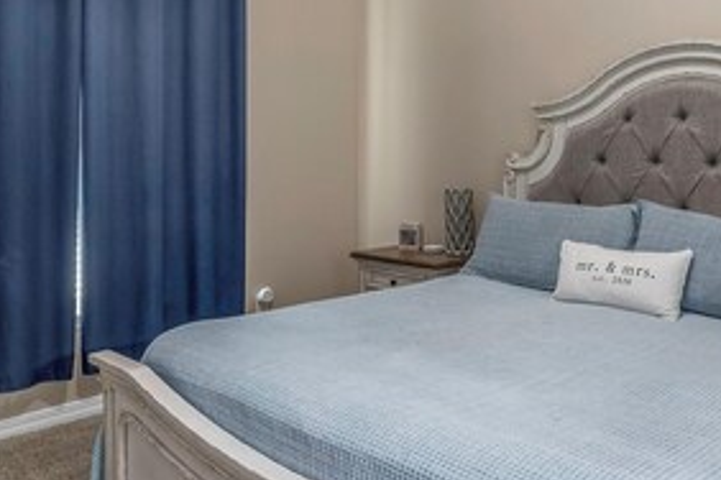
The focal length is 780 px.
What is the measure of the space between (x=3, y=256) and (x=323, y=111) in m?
1.66

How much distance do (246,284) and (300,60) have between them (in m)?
1.14

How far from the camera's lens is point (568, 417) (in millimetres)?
1490

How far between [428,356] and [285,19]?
2.41m

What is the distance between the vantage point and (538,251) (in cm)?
275

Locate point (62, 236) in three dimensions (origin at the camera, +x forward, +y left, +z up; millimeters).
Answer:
(3166, 1120, 29)

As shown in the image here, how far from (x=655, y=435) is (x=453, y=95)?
2599 millimetres

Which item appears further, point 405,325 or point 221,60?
point 221,60

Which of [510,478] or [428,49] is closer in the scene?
[510,478]

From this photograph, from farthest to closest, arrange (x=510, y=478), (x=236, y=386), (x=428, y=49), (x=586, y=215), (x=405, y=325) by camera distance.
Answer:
(x=428, y=49) > (x=586, y=215) > (x=405, y=325) > (x=236, y=386) > (x=510, y=478)

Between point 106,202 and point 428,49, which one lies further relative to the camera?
point 428,49

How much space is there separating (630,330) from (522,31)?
1.78m

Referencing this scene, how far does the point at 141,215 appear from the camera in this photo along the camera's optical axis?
3.36 m

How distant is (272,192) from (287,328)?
1.77 meters

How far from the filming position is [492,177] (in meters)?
3.63

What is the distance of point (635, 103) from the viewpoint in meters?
2.89

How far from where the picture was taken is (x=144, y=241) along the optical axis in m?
3.39

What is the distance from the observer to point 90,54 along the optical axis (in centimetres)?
316

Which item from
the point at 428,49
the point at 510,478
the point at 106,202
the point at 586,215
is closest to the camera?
the point at 510,478

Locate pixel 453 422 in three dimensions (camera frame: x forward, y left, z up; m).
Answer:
(1.49, -0.18, -0.34)

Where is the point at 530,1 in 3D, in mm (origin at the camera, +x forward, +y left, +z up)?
(3378, -775, 1086)

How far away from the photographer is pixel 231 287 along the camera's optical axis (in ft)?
12.1

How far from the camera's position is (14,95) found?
2.98 m
